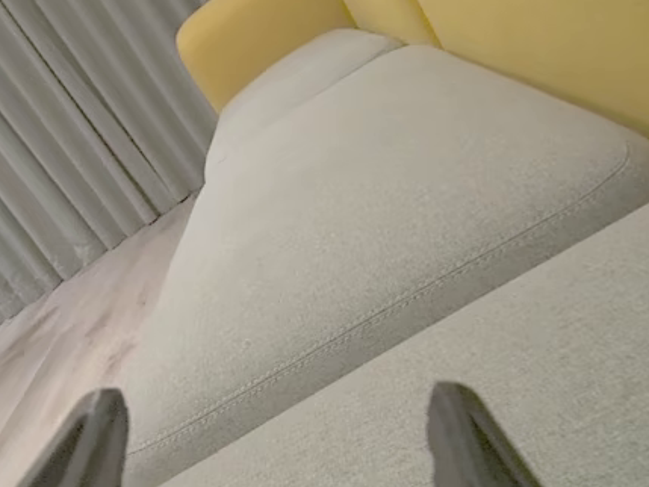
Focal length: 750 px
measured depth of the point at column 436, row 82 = 107 centimeters.
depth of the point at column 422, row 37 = 167 centimeters.
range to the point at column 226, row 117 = 244 centimeters.
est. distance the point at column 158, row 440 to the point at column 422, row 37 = 125 centimeters.
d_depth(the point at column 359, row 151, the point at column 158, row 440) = 30 centimeters.
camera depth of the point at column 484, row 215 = 61 centimeters.
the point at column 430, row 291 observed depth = 59 centimeters.
